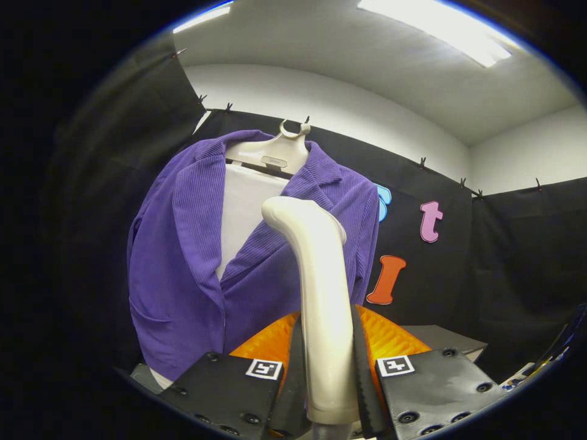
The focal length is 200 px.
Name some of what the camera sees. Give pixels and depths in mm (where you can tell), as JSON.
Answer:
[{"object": "white panel", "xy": [244, 210], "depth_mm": 305}, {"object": "purple corduroy jacket", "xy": [180, 257], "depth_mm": 266}, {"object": "black cloth wall", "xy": [535, 263]}, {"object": "white hanger", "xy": [277, 153]}, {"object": "cream garment steamer", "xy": [317, 269], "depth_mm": 119}]

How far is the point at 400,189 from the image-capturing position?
102.9 centimetres

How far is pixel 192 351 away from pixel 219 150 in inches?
15.13

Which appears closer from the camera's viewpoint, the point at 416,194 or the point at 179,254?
the point at 179,254

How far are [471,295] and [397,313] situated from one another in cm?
57.0

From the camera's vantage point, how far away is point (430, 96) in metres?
1.521

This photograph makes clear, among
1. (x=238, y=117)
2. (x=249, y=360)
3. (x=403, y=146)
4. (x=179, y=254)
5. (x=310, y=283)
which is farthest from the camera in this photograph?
(x=403, y=146)

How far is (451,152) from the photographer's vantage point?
71.69 inches

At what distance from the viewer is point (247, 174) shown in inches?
13.05

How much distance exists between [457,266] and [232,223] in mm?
1273

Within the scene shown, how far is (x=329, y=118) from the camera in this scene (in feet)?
5.876

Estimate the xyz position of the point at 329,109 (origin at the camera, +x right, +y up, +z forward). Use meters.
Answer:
(0.324, 1.375, 1.824)

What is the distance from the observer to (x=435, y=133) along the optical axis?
1.870 meters

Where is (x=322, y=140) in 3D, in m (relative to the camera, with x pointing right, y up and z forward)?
(0.161, 0.568, 1.153)

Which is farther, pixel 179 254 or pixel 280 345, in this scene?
pixel 179 254

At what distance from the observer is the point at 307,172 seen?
12.40 inches

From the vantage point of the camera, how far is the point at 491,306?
2.094ft

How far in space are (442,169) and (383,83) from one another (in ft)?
4.718
